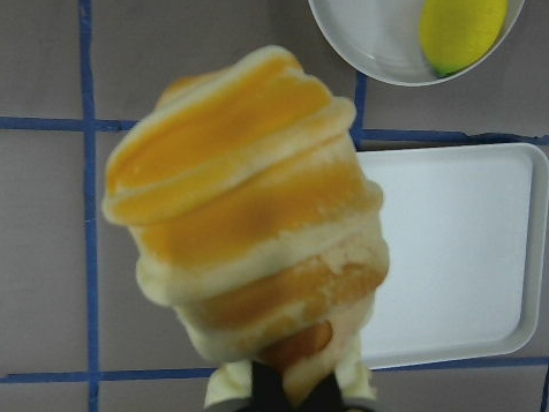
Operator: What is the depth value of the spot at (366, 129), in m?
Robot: 0.49 m.
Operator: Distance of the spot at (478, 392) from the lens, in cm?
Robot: 59 cm.
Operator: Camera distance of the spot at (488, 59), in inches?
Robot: 19 in.
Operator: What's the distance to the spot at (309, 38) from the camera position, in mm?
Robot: 462 mm.
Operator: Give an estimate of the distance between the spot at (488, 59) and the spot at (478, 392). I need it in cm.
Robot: 35 cm.
